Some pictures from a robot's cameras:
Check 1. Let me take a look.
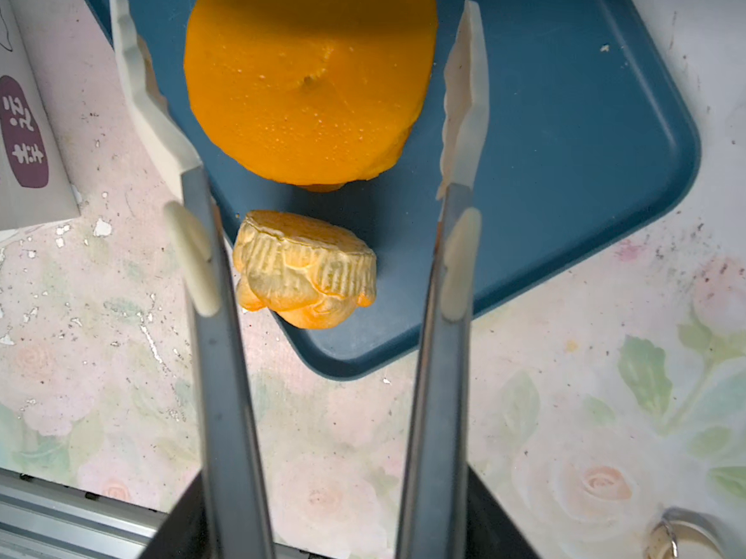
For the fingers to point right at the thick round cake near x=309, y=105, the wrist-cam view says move up.
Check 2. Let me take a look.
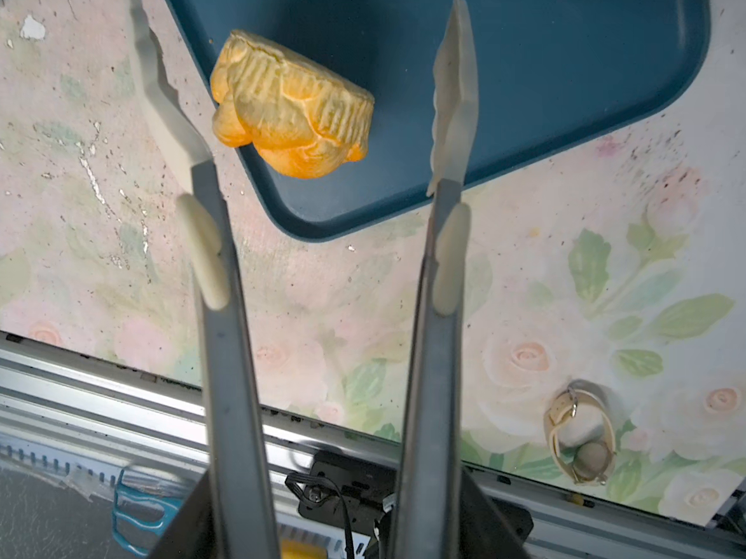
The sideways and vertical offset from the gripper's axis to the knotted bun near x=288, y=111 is 16 mm to the left and 49 mm up.
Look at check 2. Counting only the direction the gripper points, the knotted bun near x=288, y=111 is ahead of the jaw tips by 136 mm.
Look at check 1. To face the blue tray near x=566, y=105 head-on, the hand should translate 144 mm to the right and 40 mm up.
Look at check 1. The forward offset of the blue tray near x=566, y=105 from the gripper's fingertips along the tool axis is 198 mm.
